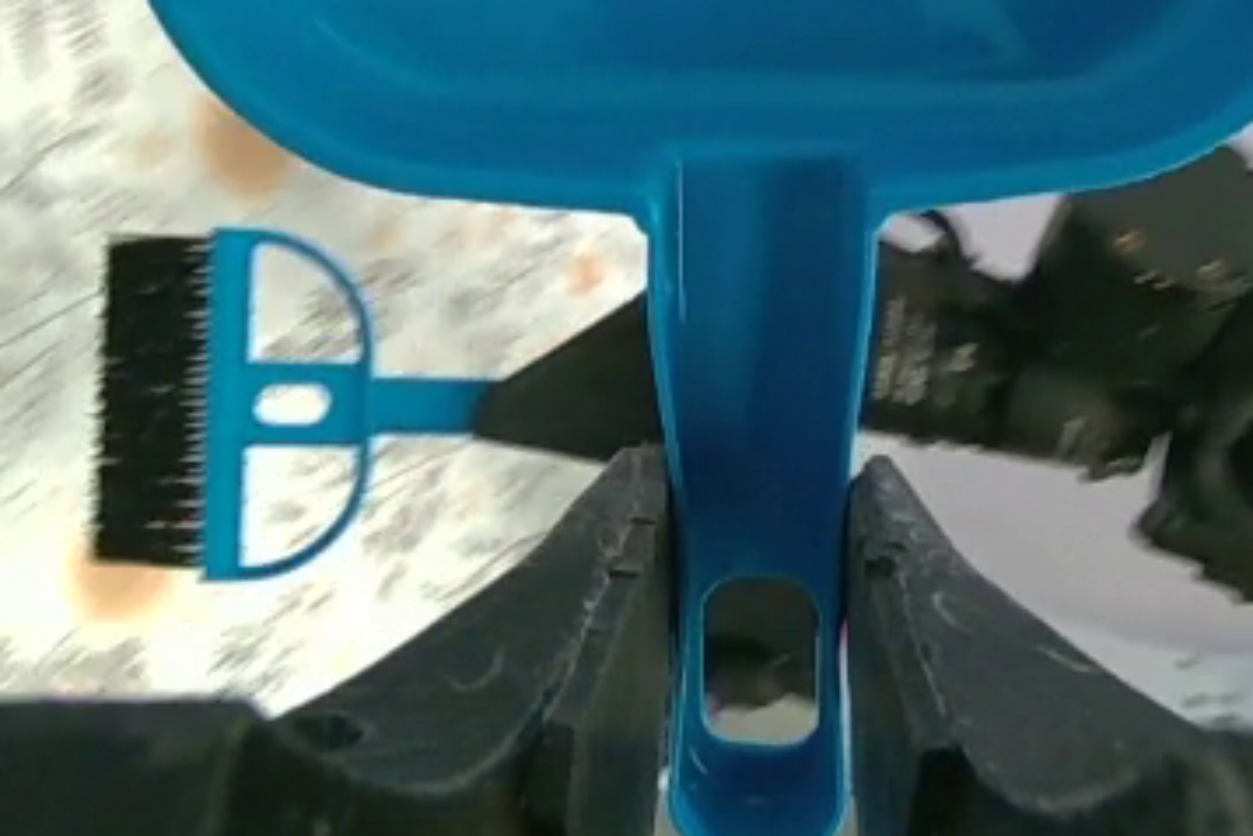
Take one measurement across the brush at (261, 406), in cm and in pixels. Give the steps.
Physical size ≈ 11.1 cm
Opposite edges: (98, 399), (472, 416)
Size in pixels = √((472 − 98)² + (416 − 399)²) = 374 px
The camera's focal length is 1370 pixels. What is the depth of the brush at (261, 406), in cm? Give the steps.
Distance from the camera = focal length × physical size / size in pixels = 1370 × 11.1 / 374 = 40.7 cm
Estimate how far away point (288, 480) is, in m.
0.556
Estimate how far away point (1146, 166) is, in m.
0.131
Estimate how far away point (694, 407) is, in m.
0.133
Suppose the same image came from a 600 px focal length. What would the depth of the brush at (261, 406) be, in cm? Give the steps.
Distance from the camera = focal length × physical size / size in pixels = 600 × 11.1 / 374 = 17.8 cm
